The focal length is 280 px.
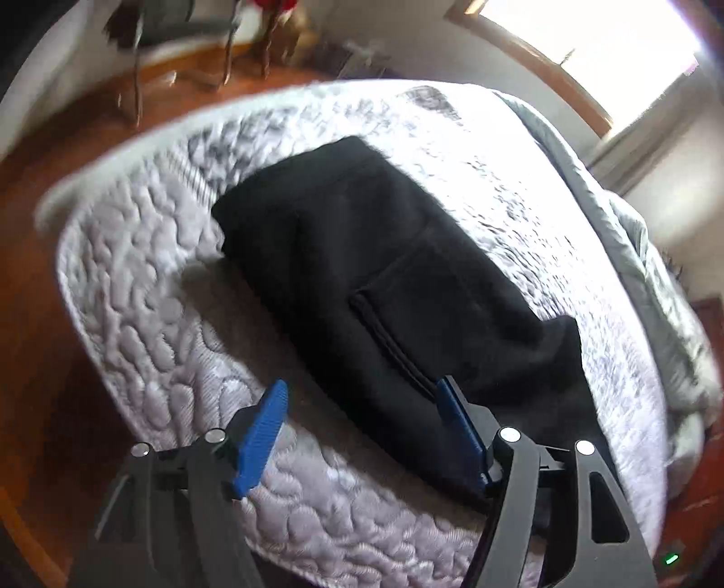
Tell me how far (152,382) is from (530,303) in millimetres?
389

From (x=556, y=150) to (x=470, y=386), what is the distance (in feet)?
4.31

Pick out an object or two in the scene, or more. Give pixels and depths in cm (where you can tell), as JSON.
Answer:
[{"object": "back pocket", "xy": [430, 290], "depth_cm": 19.3}, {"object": "wooden floor", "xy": [41, 190]}, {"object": "black pants", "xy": [362, 253], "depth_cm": 17.3}]

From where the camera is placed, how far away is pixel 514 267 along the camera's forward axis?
32.1 centimetres

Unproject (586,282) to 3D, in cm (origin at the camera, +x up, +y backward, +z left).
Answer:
(5.7, -48.2, -51.6)

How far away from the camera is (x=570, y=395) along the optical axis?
0.771ft

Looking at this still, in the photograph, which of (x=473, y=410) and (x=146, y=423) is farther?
(x=146, y=423)

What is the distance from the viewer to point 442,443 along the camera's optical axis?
0.534ft

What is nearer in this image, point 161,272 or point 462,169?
point 161,272

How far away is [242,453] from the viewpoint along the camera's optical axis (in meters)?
0.07

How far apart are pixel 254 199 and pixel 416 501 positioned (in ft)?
0.74

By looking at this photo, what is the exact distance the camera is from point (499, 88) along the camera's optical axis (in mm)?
1269

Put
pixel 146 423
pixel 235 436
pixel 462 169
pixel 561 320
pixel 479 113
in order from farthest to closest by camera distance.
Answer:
pixel 479 113, pixel 462 169, pixel 561 320, pixel 146 423, pixel 235 436

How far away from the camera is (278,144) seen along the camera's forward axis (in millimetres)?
239

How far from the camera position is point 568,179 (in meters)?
0.86

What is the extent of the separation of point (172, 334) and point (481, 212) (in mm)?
384

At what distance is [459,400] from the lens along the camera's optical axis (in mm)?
96

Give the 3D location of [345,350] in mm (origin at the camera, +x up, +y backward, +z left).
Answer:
(-24, -155, 9)
